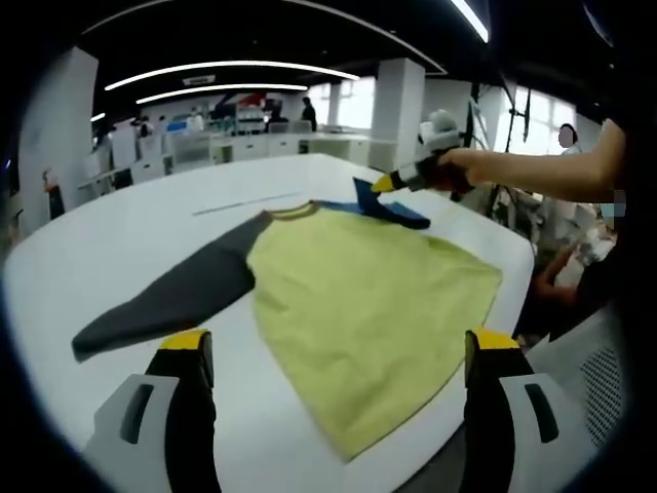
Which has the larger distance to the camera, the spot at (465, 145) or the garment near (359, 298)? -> spot at (465, 145)
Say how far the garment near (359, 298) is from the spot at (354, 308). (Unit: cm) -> 1.9
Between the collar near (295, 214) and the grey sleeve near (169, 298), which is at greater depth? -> collar
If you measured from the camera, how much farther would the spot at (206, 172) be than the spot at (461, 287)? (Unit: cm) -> 49.3
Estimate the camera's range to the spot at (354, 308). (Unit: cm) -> 24.4
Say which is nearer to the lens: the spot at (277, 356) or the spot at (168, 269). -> spot at (277, 356)
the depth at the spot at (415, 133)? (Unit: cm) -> 411.6
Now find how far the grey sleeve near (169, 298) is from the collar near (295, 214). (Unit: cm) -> 29.4
